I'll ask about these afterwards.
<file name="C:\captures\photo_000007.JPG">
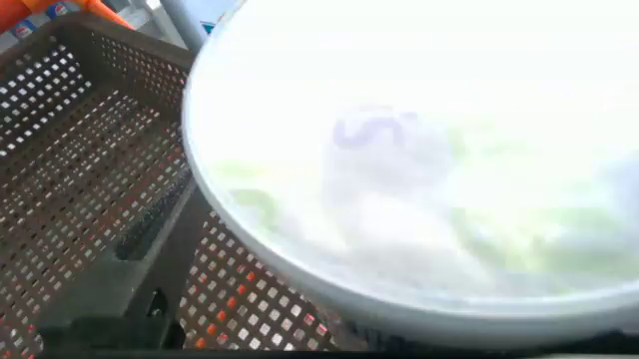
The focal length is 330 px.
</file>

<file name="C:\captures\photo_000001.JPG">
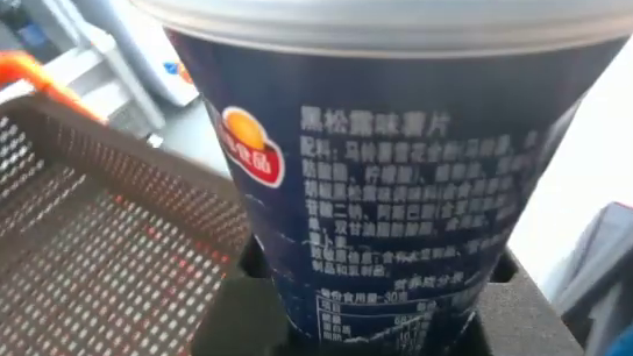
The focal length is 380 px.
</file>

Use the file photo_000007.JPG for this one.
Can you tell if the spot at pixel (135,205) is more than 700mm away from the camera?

no

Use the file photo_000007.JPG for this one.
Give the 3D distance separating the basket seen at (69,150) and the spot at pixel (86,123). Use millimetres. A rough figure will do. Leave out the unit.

37

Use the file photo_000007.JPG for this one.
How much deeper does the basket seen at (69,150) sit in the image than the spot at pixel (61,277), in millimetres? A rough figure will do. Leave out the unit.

78

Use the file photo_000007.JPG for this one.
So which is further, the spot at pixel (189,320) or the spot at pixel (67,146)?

spot at pixel (67,146)

